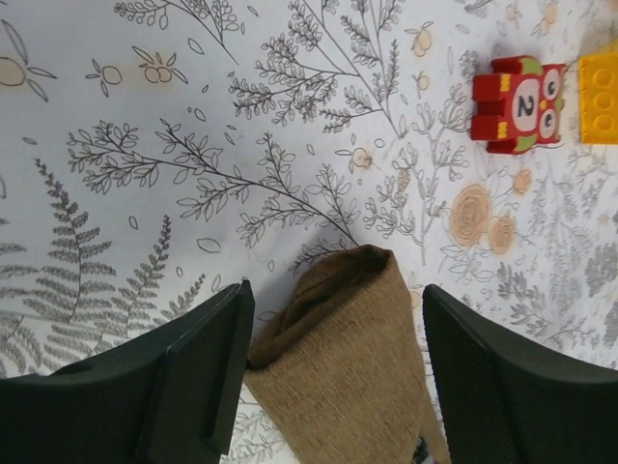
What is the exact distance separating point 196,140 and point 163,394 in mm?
105

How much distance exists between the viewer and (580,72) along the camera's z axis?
0.281 metres

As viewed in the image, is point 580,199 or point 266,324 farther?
point 580,199

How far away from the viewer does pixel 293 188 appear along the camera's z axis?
0.185m

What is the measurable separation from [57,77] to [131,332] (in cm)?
9.1

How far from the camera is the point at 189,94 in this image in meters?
0.155

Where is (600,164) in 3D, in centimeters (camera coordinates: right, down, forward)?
(24.4, -5.6, 32.8)

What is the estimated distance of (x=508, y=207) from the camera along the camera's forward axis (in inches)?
10.70

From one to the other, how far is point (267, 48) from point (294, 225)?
0.242 feet

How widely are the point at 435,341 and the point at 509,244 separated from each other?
0.188 metres

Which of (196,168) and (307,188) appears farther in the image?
(307,188)

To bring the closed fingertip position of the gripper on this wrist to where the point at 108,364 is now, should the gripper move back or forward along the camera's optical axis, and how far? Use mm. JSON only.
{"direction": "back", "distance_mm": 72}

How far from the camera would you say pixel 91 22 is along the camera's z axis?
0.136 metres

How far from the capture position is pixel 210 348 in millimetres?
104

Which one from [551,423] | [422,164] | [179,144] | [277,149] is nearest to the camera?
[551,423]

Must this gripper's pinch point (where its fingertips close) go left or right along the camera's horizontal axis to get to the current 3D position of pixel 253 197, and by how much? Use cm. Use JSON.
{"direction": "left", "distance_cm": 3.2}

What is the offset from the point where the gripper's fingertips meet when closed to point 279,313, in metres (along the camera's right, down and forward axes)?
(-0.023, 0.017, 0.044)

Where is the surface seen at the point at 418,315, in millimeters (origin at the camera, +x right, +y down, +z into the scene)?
(67, 51, 246)

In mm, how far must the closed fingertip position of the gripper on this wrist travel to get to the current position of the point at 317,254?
52

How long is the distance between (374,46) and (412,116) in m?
0.041

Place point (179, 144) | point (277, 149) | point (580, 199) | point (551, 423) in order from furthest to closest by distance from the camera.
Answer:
point (580, 199), point (277, 149), point (179, 144), point (551, 423)

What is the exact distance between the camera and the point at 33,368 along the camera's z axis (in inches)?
5.84

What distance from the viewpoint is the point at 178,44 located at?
0.150m

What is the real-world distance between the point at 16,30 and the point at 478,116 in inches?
8.20

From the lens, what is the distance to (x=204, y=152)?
0.162m

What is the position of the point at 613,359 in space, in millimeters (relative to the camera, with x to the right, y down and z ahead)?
(344, 143, 438)

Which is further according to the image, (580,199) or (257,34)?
(580,199)
